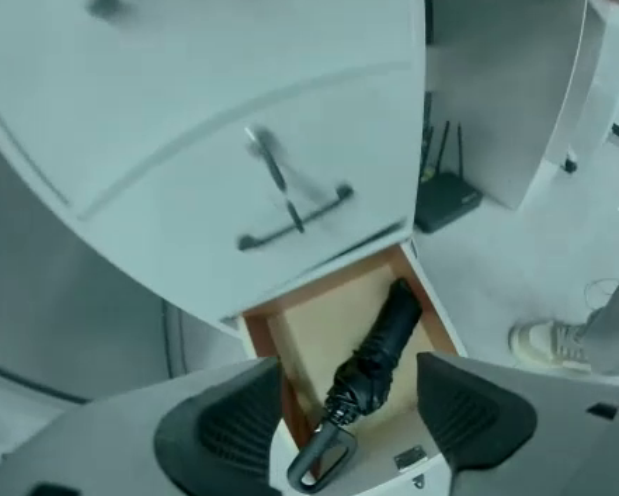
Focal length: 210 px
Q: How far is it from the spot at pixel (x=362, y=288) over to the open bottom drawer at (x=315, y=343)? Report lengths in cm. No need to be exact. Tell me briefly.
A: About 15 centimeters apart.
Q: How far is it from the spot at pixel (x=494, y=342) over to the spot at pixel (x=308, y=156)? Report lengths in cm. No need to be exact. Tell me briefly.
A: About 56 centimeters apart.
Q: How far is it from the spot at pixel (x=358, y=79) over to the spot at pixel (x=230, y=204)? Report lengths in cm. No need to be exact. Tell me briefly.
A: About 15 centimeters apart.
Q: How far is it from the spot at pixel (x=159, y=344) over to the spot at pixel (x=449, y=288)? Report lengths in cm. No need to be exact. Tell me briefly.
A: About 85 centimeters apart.
